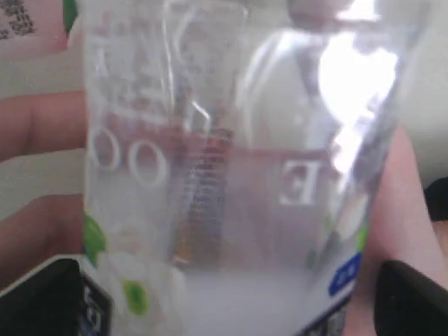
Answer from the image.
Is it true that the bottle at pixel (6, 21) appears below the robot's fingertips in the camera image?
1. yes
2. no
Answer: 2
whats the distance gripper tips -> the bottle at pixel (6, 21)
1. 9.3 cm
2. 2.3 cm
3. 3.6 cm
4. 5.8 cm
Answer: 1
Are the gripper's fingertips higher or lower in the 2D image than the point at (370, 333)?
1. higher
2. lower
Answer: 1
